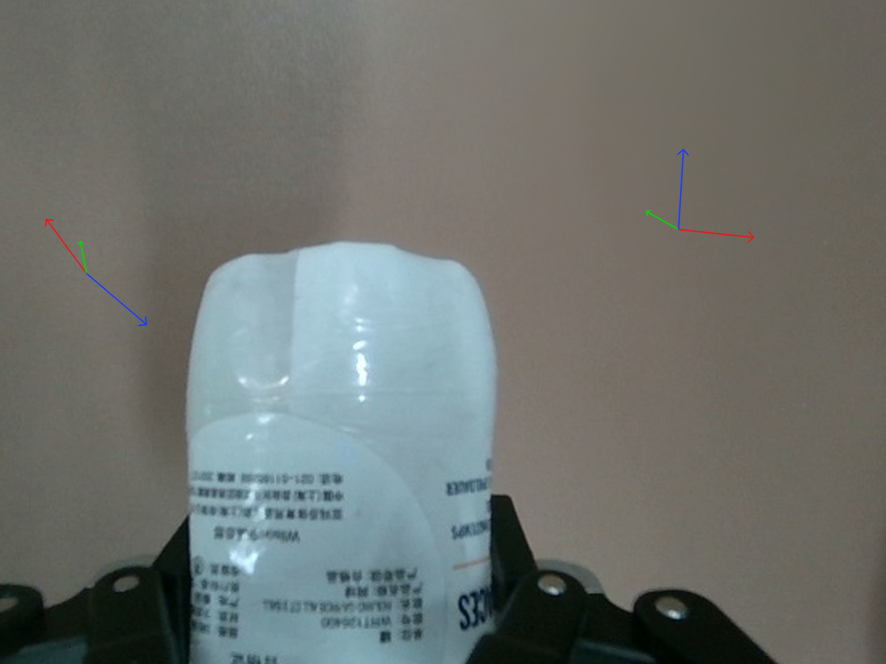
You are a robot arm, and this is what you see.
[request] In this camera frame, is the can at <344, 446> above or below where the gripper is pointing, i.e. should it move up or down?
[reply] Up
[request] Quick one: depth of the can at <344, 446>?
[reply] 11.6 cm
